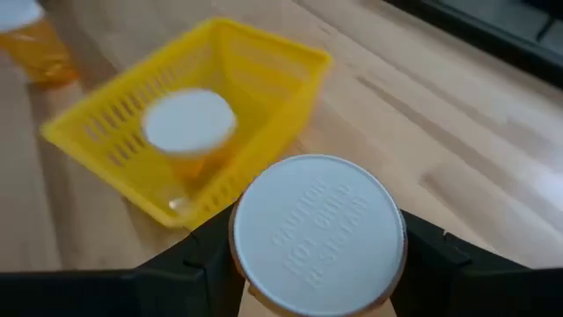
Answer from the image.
Query: Suppose a cable pulls the round white cap at [190, 119] and the bottle at [30, 40] toward the lens at the same speed. Does the bottle at [30, 40] arrive first?
Result: no
Query: After rotating the photo 90 degrees counterclockwise, is the round white cap at [190, 119] lower or higher than the bottle at [30, 40]?
Result: higher
Query: After mirroring the image top-to-bottom, which would appear higher, the round white cap at [190, 119] or the bottle at [30, 40]?
Result: the round white cap
Query: Would the bottle at [30, 40] need a longer hook than the round white cap at [190, 119] to pull it in to the camera?
Result: yes
